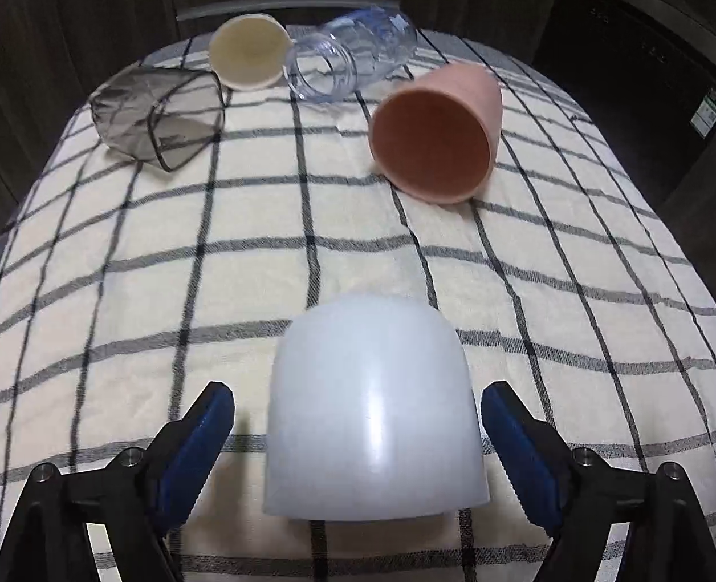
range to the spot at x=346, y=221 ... 19 centimetres
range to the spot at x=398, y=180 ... 21 centimetres
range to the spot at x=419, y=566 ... 11 centimetres
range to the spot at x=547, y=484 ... 6 centimetres
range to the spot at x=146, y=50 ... 68 centimetres
